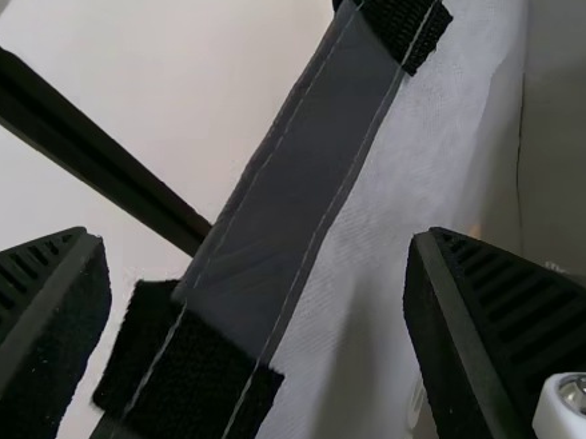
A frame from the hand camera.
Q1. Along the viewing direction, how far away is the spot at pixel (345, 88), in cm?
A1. 14

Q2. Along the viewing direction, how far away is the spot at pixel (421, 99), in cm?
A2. 16

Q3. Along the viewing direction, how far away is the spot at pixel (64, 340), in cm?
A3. 10

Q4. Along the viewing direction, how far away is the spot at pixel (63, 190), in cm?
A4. 40

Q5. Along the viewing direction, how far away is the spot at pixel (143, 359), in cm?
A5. 11

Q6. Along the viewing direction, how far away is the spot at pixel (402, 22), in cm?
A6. 15

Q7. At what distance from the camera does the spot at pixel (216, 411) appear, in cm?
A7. 12

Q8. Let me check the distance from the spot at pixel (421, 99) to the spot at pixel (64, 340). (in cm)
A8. 12

